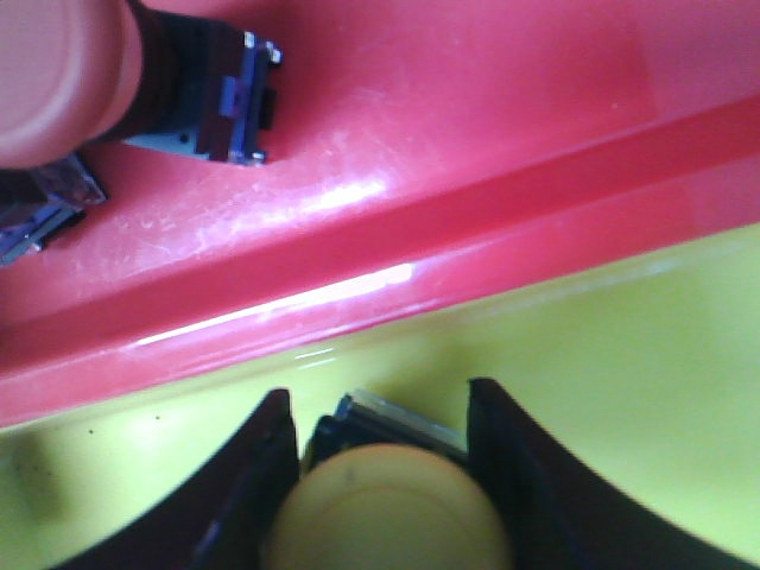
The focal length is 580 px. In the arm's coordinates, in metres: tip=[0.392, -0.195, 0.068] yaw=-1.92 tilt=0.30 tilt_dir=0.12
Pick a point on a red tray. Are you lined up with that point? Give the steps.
Red tray: pixel (468, 149)
Spot straight below the gripper: (391, 431)
Error right in the picture: about 0.015 m
Error up in the picture: about 0.060 m
Picture right, in the arm's axes = (cos(yaw), sin(yaw)) = (cos(-1.92), sin(-1.92)) = (-0.342, -0.940)
Picture up, in the arm's axes = (-sin(yaw), cos(yaw)) = (0.940, -0.342)
Move = error right * picture right + error up * picture up = 0.015 * (-0.342, -0.940) + 0.060 * (0.940, -0.342) = (0.051, -0.035) m
Goal = tip + move = (0.392, -0.195) + (0.051, -0.035) = (0.443, -0.230) m
Distance to move = sqrt(0.051^2 + (-0.035)^2) = 0.062 m
Lined up (within 0.02 m)? 0.062 >= 0.02, so no
